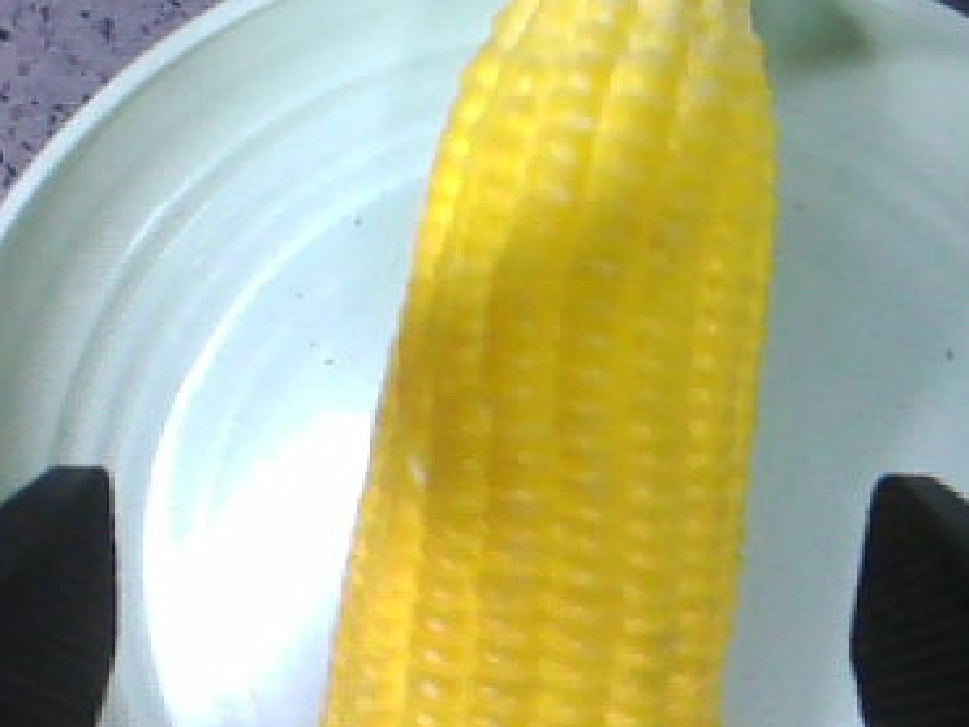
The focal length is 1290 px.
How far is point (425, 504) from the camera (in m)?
0.140
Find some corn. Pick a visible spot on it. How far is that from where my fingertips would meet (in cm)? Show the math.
Where the fingertips would meet: pixel (505, 556), depth ≈ 12.0 cm
Corn: pixel (545, 543), depth ≈ 13.6 cm
Forward = object depth - fingertip depth = 13.6 - 12.0 = 1.6 cm
Right of the fingertips ≈ 0.4 cm
Down from the fingertips ≈ 0.3 cm
Straight-line distance = √(forward² + right² + down²) = √(1.6² + 0.4² + 0.3²) = 1.7 cm
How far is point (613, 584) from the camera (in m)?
0.136
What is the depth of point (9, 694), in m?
0.094
